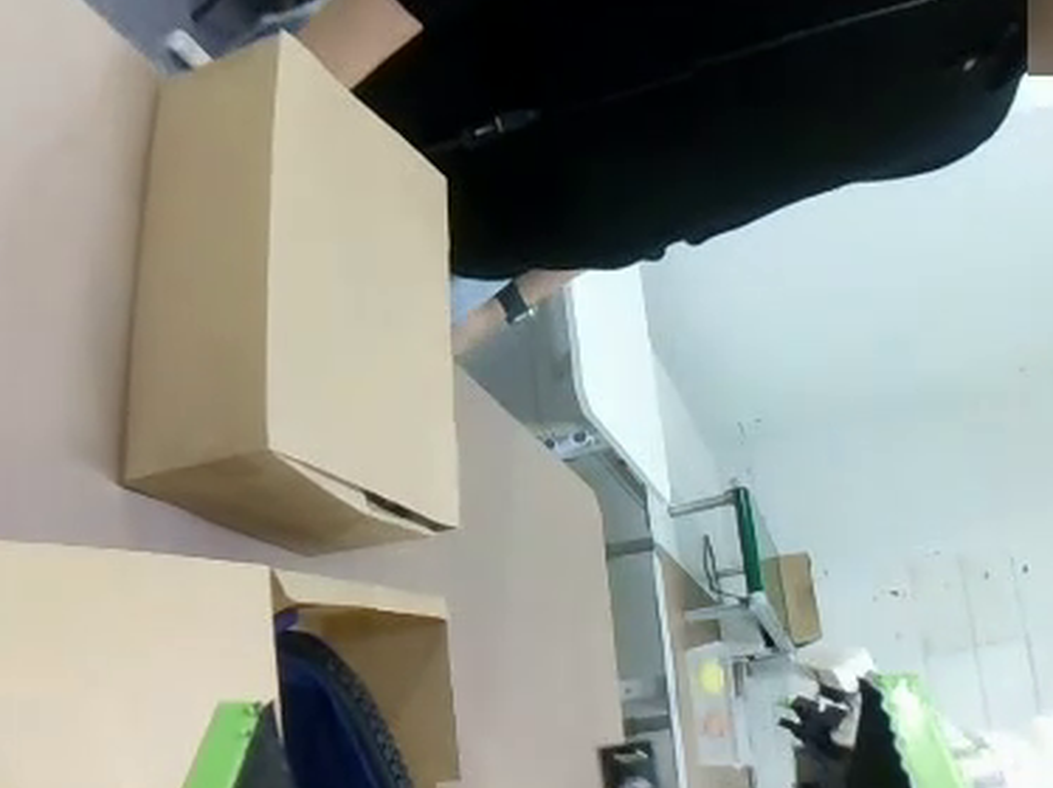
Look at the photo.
1. At what distance from the camera does the box at (291, 415) appear, in mm?
450
2. Need the box at (291, 415)'s length. In mm, please.
283
